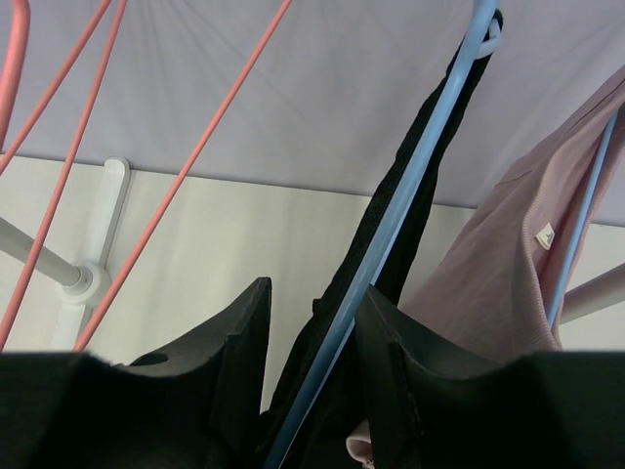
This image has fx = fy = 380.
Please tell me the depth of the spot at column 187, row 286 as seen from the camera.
~49.9 cm
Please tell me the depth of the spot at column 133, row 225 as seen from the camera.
~53.2 cm
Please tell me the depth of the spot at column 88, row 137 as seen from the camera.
~50.9 cm
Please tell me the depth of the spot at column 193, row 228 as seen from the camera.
~53.4 cm
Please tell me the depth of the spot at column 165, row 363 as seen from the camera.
~7.0 cm
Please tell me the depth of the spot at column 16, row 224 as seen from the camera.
~52.5 cm
